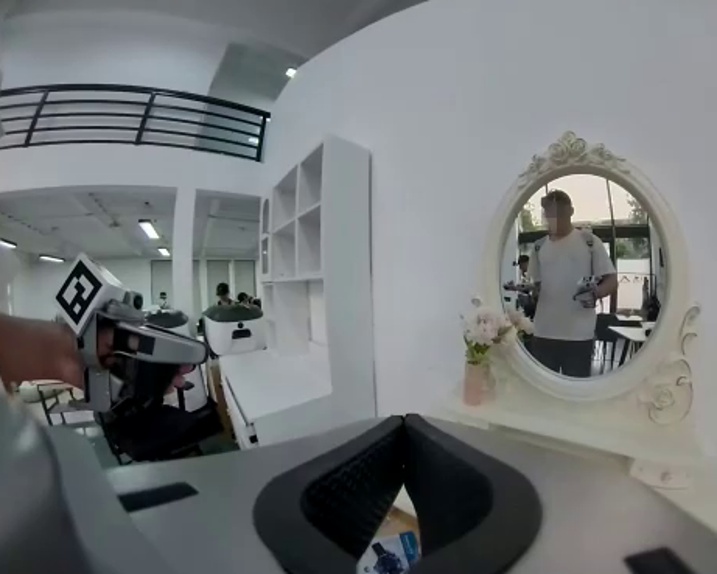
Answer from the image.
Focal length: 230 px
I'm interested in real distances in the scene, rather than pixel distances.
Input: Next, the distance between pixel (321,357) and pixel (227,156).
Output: ~267 centimeters
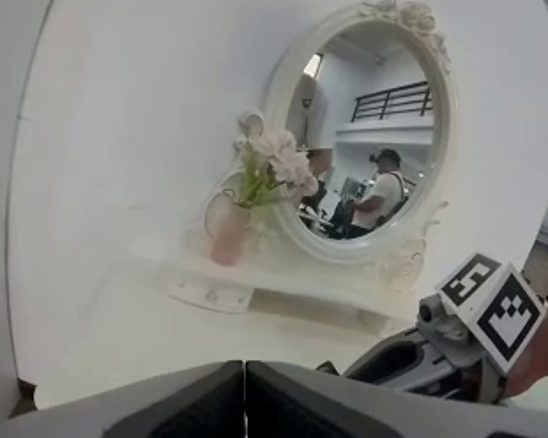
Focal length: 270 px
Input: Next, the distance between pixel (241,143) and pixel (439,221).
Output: ~61 centimeters
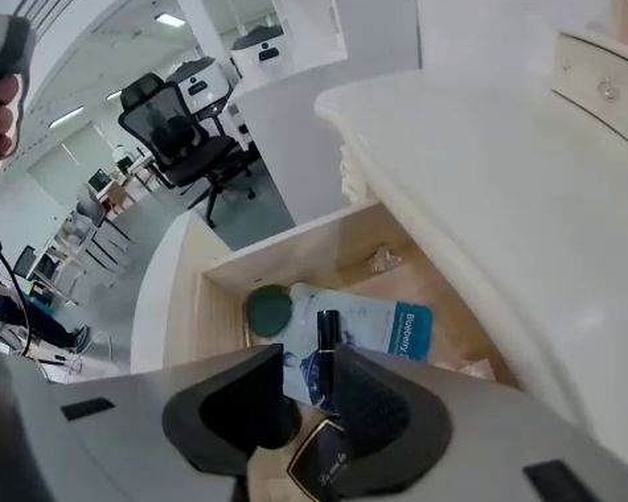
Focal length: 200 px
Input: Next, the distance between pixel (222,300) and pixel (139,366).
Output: ~10 centimeters
